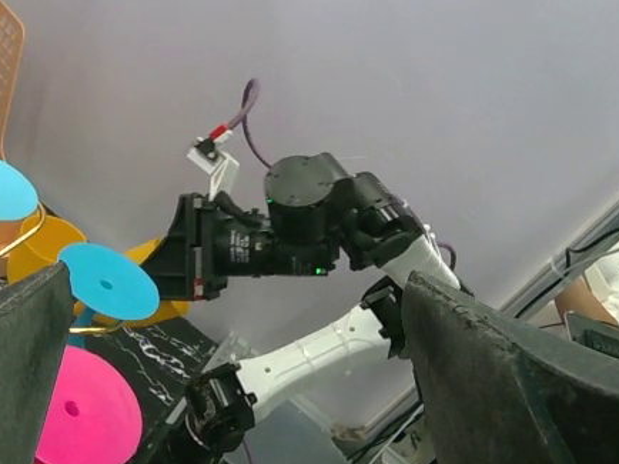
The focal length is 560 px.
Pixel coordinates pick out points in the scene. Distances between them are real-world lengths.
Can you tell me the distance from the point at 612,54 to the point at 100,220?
81.9 cm

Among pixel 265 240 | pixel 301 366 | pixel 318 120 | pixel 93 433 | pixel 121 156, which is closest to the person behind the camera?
pixel 93 433

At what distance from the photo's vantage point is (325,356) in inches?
27.36

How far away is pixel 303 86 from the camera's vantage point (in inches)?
32.42

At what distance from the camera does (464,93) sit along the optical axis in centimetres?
78.8

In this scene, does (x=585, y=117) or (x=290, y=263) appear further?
(x=585, y=117)

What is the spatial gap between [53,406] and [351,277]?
0.67 meters

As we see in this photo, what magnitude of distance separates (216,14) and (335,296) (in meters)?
0.48

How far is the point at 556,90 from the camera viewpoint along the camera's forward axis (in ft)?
2.53

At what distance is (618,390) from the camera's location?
7.5cm

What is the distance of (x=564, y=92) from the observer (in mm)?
770

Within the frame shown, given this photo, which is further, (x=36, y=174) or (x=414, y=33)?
(x=36, y=174)

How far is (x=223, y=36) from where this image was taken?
820 millimetres

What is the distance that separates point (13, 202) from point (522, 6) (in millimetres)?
667

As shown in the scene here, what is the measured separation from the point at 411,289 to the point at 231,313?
2.805ft

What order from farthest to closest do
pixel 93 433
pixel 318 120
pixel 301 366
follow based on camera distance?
1. pixel 318 120
2. pixel 301 366
3. pixel 93 433

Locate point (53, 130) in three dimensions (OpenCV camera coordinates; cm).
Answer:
(-45.2, -17.8, 93.5)

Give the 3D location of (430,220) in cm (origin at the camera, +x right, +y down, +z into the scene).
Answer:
(17.6, -1.8, 85.8)

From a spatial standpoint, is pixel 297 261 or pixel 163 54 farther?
pixel 163 54

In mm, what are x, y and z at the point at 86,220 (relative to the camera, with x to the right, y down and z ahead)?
(-407, -20, 980)

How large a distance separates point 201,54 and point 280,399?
0.51m

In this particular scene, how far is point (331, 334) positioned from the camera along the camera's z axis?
0.71m

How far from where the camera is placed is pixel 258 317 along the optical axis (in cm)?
96.8
